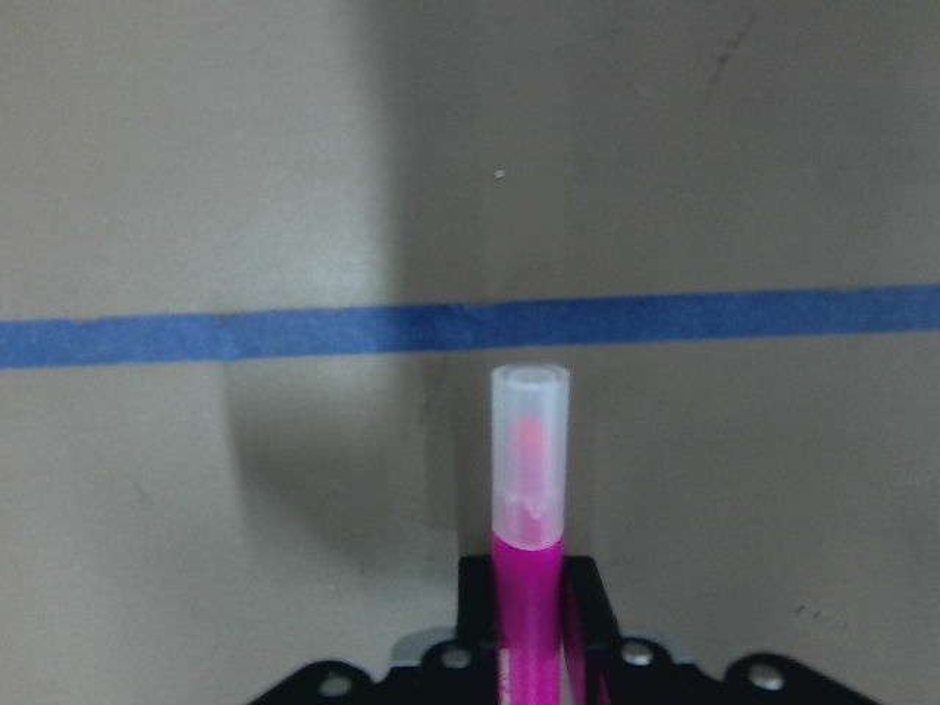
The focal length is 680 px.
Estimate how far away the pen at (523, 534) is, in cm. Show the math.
Physical span ~ 1.5 cm
Endpoints: (492, 534), (563, 534)
Span in pixels = 563 - 492 = 71 px
Distance = focal length * physical span / span in pixels = 680 * 1.5 / 71 = 14.4 cm
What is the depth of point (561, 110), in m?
0.130
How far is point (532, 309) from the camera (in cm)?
14.0
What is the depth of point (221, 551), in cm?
15.2
